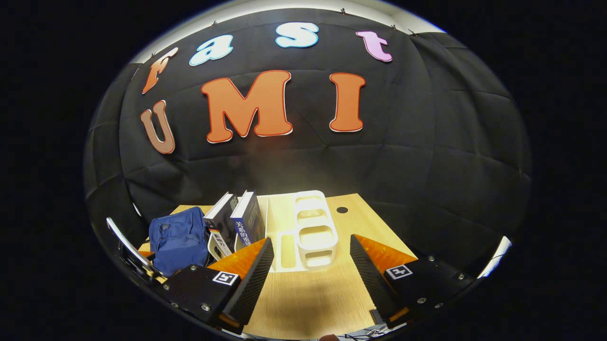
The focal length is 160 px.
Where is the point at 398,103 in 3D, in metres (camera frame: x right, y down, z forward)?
(0.495, -0.426, 0.610)

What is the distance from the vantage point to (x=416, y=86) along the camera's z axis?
1.653 ft

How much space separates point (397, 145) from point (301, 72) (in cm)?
62.8

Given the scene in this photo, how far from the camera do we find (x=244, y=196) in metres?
0.413

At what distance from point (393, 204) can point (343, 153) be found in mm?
518

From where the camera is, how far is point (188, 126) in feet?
1.599

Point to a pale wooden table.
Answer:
(313, 293)

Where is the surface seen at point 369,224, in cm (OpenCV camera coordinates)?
(27.9, 24.3, 57.9)

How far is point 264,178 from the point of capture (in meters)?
0.695

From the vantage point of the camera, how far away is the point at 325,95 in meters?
0.551

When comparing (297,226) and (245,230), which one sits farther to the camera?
(297,226)

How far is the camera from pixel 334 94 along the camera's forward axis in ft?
1.819

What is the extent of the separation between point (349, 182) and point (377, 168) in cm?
18.4

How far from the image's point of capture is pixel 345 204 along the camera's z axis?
2.404 ft

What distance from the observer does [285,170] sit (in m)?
0.688

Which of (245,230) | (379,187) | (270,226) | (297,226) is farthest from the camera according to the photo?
(379,187)

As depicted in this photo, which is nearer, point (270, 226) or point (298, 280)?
point (298, 280)

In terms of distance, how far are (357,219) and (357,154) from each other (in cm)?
35.5
